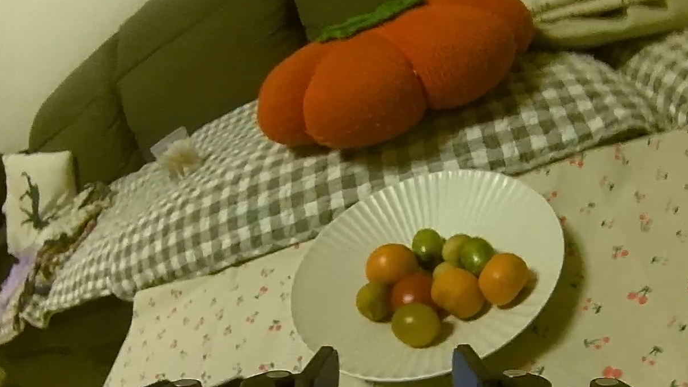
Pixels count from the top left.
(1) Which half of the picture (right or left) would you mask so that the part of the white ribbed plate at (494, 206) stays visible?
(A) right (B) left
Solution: B
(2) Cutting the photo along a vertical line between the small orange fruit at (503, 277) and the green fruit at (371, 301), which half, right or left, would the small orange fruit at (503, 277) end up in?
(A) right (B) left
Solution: A
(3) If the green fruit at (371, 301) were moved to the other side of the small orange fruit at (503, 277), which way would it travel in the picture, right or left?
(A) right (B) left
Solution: A
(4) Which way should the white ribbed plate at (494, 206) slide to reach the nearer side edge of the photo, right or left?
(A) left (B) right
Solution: B
